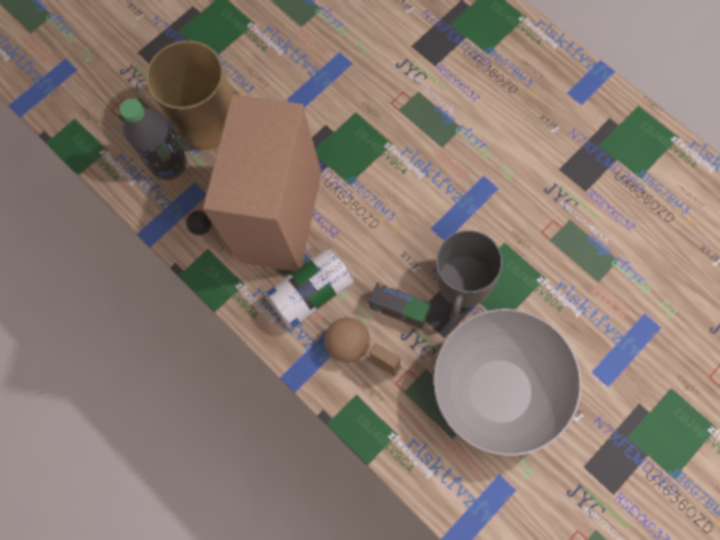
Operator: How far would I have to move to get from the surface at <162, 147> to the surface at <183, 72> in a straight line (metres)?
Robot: 0.142
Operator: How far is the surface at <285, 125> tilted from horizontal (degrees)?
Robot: 0
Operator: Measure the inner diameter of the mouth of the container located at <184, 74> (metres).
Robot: 0.107
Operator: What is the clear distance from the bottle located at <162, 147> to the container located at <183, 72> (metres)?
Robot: 0.009
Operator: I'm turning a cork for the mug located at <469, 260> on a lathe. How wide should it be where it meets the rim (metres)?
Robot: 0.089
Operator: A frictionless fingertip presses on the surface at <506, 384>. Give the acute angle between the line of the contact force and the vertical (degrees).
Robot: 0
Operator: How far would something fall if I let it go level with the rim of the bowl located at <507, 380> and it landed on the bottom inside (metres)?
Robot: 0.099
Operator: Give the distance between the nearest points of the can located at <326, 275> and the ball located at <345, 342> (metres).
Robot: 0.032
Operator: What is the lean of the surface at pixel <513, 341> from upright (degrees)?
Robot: 38
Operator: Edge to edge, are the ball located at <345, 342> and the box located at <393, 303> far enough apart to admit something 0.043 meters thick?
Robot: No.
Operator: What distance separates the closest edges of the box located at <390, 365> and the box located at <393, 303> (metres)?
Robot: 0.059
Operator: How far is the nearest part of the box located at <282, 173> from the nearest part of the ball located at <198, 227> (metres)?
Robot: 0.052
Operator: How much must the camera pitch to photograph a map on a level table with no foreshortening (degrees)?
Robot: 17
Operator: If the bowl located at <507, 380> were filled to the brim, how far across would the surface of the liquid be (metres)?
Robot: 0.195
